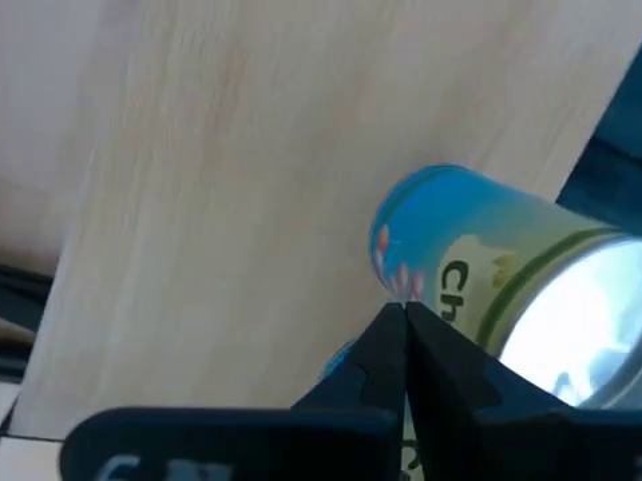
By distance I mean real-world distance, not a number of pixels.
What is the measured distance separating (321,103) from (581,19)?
0.396 ft

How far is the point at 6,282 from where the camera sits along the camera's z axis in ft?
0.947

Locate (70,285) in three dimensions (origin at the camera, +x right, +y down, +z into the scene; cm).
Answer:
(-9.3, 1.7, 16.8)

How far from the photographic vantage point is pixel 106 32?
269mm

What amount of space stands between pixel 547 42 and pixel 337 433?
0.199m

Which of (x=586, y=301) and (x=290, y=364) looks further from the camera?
(x=290, y=364)

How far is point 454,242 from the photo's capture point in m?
0.135

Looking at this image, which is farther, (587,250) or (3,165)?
(3,165)

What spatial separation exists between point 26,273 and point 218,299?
0.192 meters

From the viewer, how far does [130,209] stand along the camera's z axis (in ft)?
0.535

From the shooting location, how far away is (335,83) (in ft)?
0.537

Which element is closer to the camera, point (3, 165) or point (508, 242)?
point (508, 242)

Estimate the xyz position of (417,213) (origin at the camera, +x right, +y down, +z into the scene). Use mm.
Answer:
(37, -10, 160)

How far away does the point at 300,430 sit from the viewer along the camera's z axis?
3.5cm

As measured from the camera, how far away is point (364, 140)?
6.85 inches

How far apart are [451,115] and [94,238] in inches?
5.80

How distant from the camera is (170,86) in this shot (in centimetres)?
15.2

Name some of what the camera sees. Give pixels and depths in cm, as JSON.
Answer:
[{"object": "shelf", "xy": [261, 159], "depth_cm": 16.7}, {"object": "blue-and-green can", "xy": [530, 314], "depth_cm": 10.8}]
